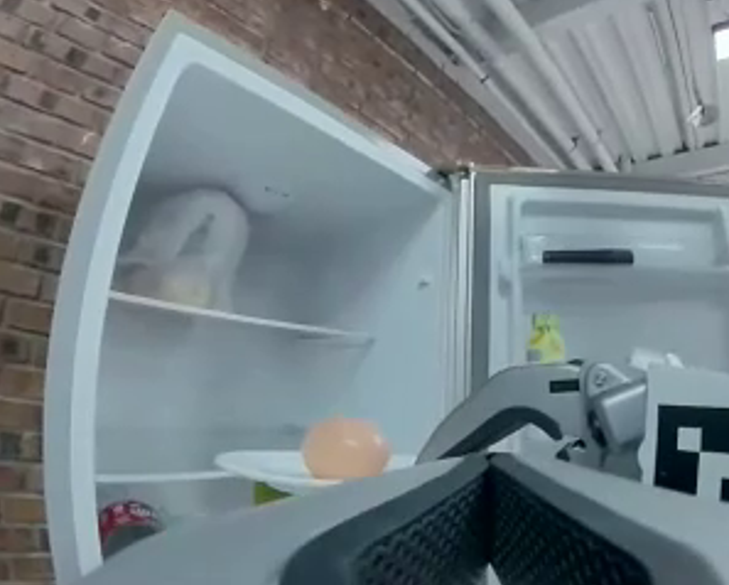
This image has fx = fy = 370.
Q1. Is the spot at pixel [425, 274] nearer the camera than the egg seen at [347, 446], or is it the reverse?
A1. The egg seen at [347, 446].

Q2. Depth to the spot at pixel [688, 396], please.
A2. 9.8cm.

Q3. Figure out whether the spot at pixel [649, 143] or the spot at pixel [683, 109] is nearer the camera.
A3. The spot at pixel [683, 109].

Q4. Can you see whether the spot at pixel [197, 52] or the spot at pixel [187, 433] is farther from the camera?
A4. The spot at pixel [187, 433].

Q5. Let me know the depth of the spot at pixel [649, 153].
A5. 239.4cm.

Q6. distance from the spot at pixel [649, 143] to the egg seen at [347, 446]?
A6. 334.8cm.

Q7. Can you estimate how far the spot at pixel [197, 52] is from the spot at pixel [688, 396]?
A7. 48.5cm.

